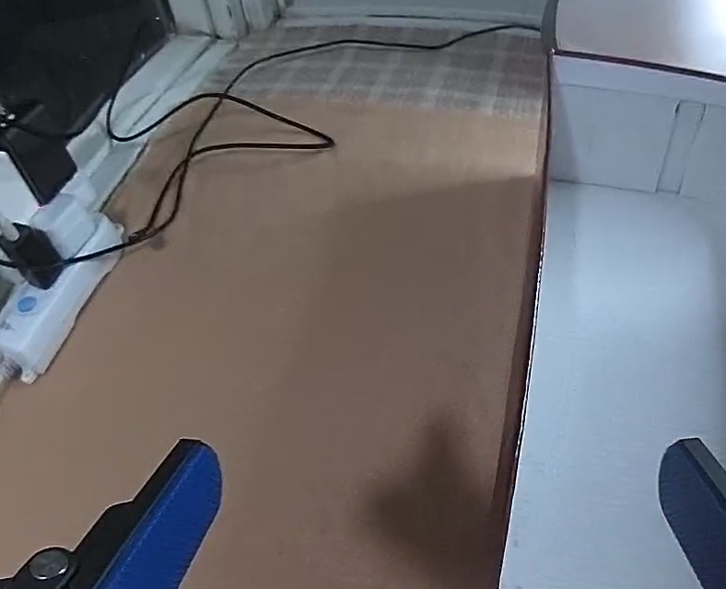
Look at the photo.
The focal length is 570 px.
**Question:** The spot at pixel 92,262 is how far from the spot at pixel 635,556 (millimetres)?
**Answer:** ~381 millimetres

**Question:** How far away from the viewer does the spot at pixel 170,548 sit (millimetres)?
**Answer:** ~90 millimetres

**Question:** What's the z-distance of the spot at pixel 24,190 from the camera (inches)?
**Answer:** ~13.5 inches

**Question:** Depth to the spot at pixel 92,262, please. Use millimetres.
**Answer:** ~373 millimetres

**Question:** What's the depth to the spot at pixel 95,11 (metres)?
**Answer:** ~0.449 metres

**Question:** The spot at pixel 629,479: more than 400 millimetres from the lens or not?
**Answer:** no

